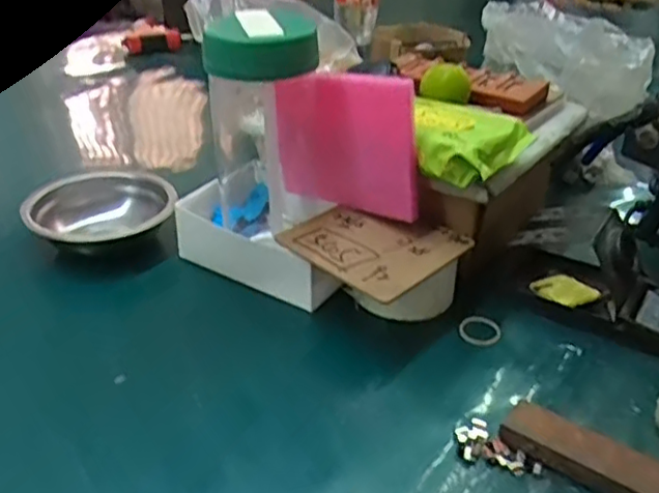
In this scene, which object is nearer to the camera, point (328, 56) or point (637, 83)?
point (637, 83)

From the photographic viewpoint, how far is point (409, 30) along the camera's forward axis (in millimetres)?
1331

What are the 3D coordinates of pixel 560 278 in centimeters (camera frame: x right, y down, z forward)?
(19.1, 2.6, 57.0)

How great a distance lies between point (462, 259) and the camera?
56.9cm

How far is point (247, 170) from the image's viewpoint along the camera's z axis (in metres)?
0.62

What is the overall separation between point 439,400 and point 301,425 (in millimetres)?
99

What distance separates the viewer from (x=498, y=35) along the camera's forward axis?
0.78 meters

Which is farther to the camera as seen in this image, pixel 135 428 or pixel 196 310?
pixel 196 310

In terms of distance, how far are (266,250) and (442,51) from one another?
82.6cm

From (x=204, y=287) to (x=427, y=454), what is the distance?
243mm

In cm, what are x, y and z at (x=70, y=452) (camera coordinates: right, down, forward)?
(-15.3, 12.2, 40.8)

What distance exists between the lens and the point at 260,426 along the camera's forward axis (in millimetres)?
425

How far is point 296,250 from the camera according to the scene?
0.52 meters

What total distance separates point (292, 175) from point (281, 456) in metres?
0.26

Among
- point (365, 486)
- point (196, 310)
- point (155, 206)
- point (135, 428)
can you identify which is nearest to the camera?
point (365, 486)

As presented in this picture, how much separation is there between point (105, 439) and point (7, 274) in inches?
8.87

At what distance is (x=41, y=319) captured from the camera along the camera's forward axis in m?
0.53

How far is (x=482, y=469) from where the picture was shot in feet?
1.33

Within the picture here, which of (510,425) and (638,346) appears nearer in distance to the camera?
(510,425)

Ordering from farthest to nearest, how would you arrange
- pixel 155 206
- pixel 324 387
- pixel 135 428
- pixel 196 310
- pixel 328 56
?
pixel 328 56 → pixel 155 206 → pixel 196 310 → pixel 324 387 → pixel 135 428

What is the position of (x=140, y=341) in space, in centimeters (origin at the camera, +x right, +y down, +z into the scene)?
(-13.9, 7.0, 50.5)

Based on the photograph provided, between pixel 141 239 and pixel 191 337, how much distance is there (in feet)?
0.57

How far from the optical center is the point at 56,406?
444 mm
